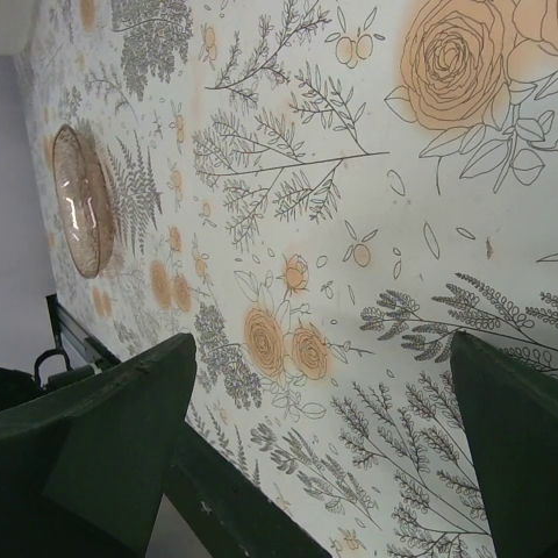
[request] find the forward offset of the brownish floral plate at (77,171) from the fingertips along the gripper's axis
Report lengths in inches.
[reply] Roughly 11.3 in
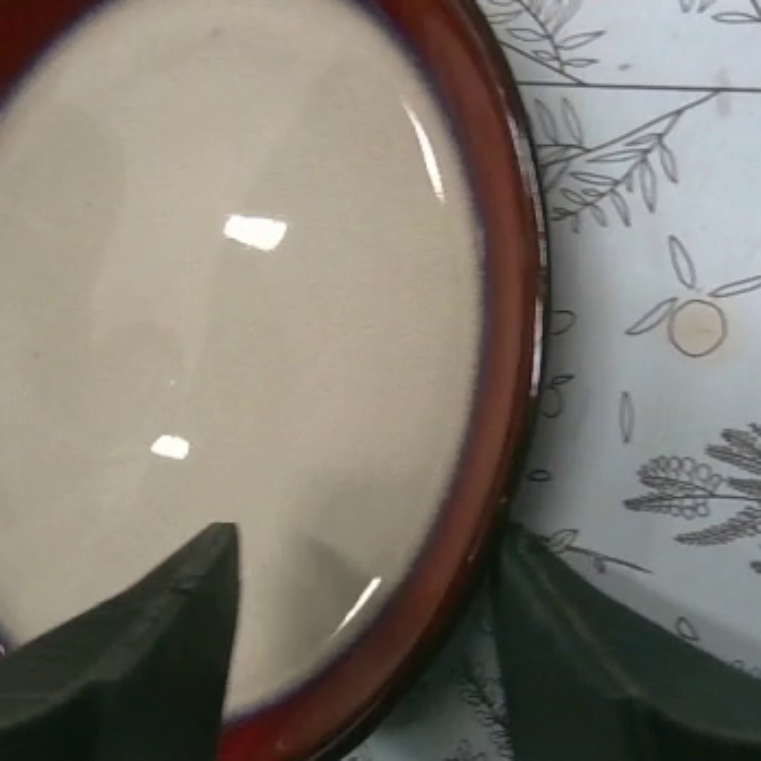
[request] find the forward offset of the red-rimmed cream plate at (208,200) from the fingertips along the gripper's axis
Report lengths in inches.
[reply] Roughly 3.0 in
